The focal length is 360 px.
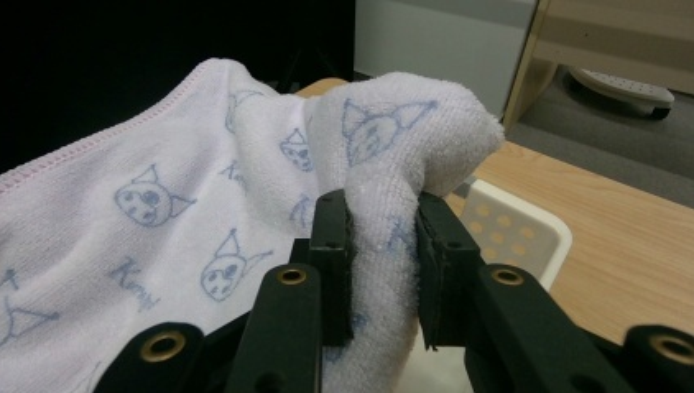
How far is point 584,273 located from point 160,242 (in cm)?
29.9

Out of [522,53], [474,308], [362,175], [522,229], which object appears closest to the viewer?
[474,308]

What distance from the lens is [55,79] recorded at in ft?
2.41

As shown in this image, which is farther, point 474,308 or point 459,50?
point 459,50

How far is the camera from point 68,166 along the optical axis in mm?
133

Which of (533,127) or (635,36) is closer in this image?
(635,36)

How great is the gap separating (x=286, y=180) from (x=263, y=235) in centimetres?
2.1

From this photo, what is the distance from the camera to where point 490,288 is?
0.07m

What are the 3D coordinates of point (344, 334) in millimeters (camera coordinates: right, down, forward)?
(-1, 30, 77)

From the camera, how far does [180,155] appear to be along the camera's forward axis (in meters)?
0.15

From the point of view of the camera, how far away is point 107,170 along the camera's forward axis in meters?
0.14

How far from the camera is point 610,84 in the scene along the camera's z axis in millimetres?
1463

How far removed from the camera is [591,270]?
0.28 metres

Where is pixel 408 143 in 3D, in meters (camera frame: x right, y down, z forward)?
(0.016, -0.014, 0.096)

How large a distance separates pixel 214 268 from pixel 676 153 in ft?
5.60

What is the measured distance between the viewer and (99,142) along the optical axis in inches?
5.93

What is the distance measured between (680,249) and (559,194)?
3.79 inches

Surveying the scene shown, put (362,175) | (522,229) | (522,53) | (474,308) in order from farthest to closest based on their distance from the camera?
(522,53)
(522,229)
(362,175)
(474,308)

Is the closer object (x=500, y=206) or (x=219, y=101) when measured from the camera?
(x=219, y=101)

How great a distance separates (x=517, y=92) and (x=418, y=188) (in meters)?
1.37

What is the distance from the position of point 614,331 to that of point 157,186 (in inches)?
11.61

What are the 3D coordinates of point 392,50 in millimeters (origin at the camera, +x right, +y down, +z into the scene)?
(177, -571, 1393)

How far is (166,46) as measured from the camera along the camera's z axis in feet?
2.87
